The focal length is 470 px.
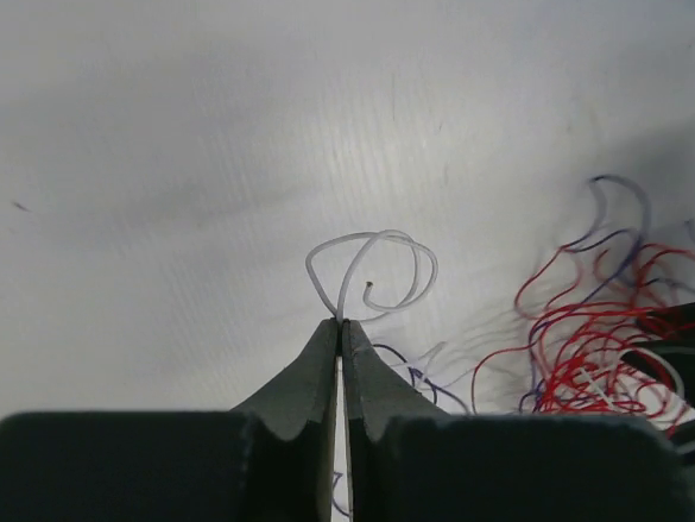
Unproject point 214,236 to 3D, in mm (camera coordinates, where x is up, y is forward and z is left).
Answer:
(13, 245, 70)

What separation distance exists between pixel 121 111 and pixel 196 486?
23.3 cm

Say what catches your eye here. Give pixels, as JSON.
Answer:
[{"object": "white cable", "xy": [368, 295]}]

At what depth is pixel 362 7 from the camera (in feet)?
0.75

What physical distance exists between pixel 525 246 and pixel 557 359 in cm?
8.3

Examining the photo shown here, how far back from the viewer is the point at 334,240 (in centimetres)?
25.6

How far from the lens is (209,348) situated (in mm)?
260

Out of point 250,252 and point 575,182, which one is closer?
point 250,252

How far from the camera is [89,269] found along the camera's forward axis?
239 millimetres

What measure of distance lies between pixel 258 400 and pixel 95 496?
0.05 metres

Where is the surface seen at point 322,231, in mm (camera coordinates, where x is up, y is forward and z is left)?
(16, 254, 14)

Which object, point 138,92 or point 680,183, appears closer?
point 138,92

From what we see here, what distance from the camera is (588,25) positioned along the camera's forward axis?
249mm

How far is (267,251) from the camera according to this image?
0.25 meters

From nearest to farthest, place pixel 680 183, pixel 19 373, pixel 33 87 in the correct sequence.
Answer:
pixel 33 87 → pixel 19 373 → pixel 680 183

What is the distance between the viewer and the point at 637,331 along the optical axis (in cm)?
30.2

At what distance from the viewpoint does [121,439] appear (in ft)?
0.10

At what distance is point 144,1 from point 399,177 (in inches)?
5.76
